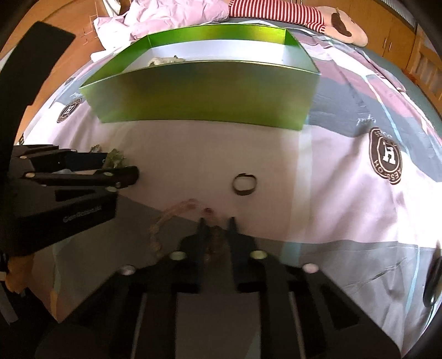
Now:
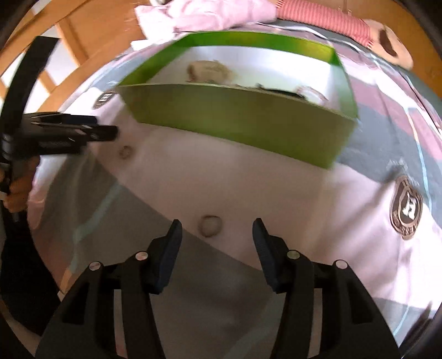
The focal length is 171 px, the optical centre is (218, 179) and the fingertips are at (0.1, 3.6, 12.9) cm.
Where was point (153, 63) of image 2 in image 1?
[115, 63]
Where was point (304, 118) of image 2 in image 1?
[270, 80]
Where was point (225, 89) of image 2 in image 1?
[191, 64]
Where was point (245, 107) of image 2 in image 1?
[211, 79]
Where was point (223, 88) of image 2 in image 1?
[189, 63]
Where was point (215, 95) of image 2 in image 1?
[182, 72]
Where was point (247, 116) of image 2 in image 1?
[214, 89]
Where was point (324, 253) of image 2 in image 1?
[318, 206]
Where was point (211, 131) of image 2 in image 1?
[179, 115]
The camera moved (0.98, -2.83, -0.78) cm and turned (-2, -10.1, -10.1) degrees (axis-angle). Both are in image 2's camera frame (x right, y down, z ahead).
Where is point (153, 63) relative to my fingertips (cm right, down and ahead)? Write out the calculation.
Match in image 1: (115, 63)
Lens distortion: too large to triangulate
Depth ≈ 21.4 cm
Right of the camera ≈ -10.5 cm
Down from the camera ≈ -18.8 cm
From the fingertips = (right, down, depth) - fingertips = (-10.5, -18.8, 21.4) - (0.1, 3.6, 12.9) = (-10.6, -22.4, 8.5) cm
Between the fingers? no
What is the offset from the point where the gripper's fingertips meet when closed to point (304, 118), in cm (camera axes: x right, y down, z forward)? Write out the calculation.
Match in image 1: (270, 80)
Lens distortion: too large to triangulate
Depth ≈ 11.5 cm
Right of the camera ≈ 6.7 cm
Down from the camera ≈ -4.8 cm
From the fingertips = (right, down, depth) - fingertips = (6.7, -4.8, 11.5) - (0.1, 3.6, 12.9) = (6.6, -8.4, -1.4) cm
Between the fingers? no
